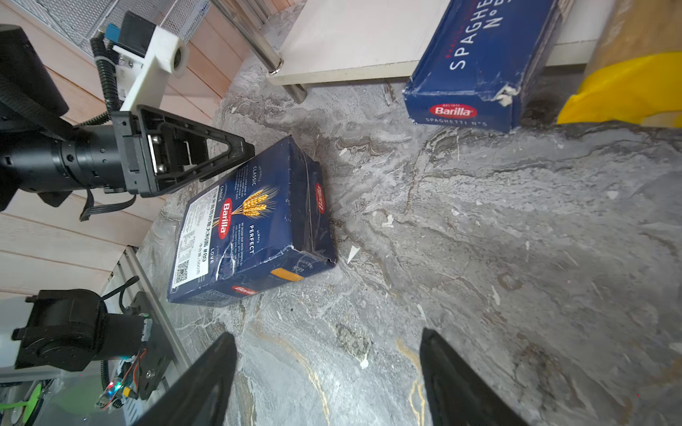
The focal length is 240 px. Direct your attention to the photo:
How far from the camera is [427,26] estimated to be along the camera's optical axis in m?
0.23

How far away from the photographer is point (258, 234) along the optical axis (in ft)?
0.76

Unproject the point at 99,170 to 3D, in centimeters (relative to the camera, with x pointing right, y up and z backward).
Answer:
(-20.9, 3.4, -21.9)

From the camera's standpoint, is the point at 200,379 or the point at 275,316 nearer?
the point at 200,379

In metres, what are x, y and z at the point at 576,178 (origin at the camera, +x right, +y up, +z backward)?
(0.186, 0.022, -0.177)

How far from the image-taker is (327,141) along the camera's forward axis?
1.138ft

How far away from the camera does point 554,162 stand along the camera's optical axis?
0.19 m

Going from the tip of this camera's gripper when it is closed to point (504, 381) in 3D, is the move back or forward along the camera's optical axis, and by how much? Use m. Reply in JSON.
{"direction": "forward", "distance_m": 0.064}

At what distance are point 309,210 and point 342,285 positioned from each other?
8.1 cm

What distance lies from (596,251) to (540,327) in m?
0.06

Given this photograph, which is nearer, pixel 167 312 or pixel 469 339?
pixel 469 339

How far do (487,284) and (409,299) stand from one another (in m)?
0.06

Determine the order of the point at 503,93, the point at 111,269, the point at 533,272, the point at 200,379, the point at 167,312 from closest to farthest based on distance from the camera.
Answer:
the point at 200,379 < the point at 503,93 < the point at 533,272 < the point at 167,312 < the point at 111,269

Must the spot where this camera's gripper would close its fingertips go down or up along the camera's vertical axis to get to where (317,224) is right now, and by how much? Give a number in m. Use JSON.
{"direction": "up", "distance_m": 0.036}

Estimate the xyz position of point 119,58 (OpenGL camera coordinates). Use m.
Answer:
(-0.194, 0.133, -0.223)

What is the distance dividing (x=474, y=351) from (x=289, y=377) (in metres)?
0.17

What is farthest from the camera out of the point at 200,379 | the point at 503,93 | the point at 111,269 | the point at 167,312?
the point at 111,269

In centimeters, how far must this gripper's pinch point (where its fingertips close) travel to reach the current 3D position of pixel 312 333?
16.9

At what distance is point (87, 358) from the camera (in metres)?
0.33

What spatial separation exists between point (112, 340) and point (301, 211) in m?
0.36

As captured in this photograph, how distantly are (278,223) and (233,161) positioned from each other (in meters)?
0.07

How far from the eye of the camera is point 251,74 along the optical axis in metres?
0.60

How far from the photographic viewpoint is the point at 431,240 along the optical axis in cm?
21.7

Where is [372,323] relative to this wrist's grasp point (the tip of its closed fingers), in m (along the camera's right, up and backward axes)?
(0.041, -0.047, -0.124)

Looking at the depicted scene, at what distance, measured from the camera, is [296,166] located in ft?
0.84

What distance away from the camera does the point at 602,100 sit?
0.12m

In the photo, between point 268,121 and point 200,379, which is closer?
point 200,379
